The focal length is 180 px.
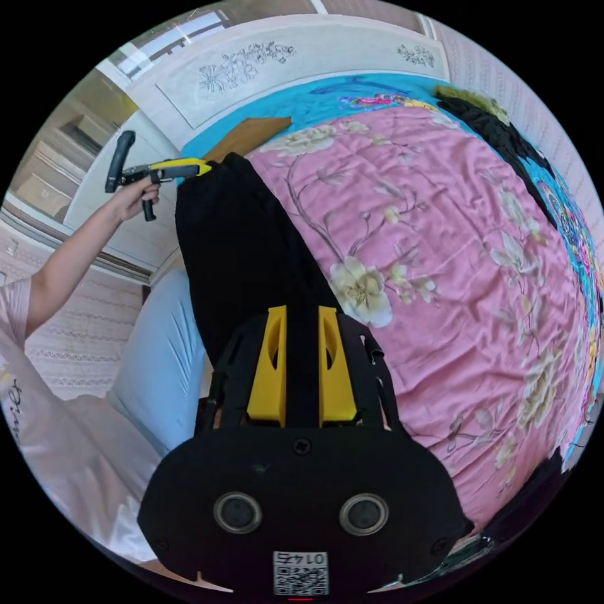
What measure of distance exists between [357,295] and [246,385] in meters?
0.19

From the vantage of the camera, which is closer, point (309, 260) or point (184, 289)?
point (309, 260)

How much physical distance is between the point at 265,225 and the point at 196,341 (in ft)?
0.93

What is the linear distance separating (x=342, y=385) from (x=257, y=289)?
20.3cm

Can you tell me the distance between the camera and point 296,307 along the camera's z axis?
0.758ft

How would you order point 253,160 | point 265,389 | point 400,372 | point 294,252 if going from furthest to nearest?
1. point 253,160
2. point 294,252
3. point 400,372
4. point 265,389

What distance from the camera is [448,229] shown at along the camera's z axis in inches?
7.99

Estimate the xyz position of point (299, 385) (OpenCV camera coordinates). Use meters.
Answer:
(0.000, 0.100, 0.211)

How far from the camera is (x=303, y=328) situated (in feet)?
0.74

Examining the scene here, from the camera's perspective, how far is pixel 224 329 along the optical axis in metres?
0.25

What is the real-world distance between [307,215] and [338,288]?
13.3cm

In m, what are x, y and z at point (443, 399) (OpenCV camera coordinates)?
(0.190, 0.123, 0.167)

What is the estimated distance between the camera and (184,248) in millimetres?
286

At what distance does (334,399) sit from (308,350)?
155mm

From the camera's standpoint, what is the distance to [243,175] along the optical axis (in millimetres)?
297

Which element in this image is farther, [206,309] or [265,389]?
[206,309]

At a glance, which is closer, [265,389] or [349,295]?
[265,389]

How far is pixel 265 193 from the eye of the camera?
0.932 feet

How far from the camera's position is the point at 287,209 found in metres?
0.27

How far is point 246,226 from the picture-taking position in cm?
26.9

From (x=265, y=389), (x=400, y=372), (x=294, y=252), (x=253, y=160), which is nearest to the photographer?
(x=265, y=389)

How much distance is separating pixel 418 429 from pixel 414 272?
0.21 m

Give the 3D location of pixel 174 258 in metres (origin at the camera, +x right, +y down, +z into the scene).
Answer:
(-1.019, -0.390, 1.202)
